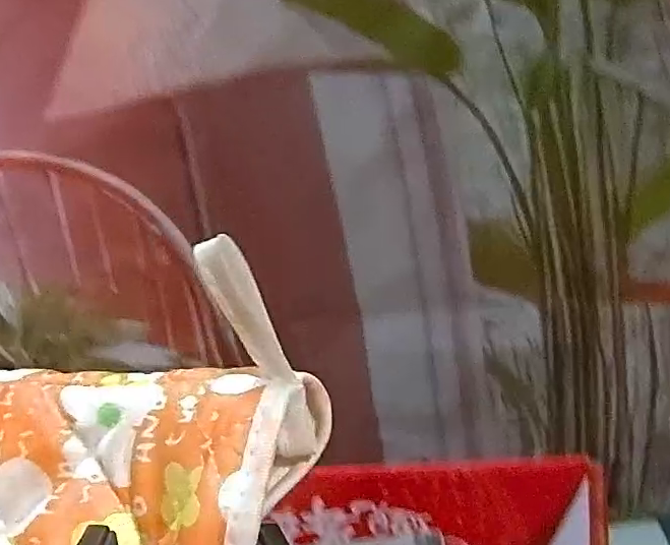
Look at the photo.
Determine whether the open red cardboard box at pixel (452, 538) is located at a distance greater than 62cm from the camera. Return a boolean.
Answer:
false
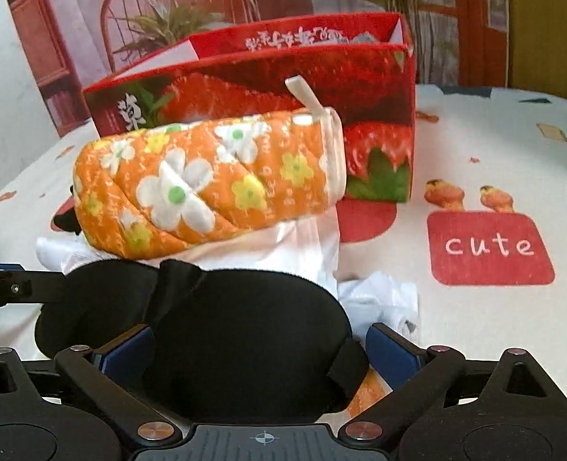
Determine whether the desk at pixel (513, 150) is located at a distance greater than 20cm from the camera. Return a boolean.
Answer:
true
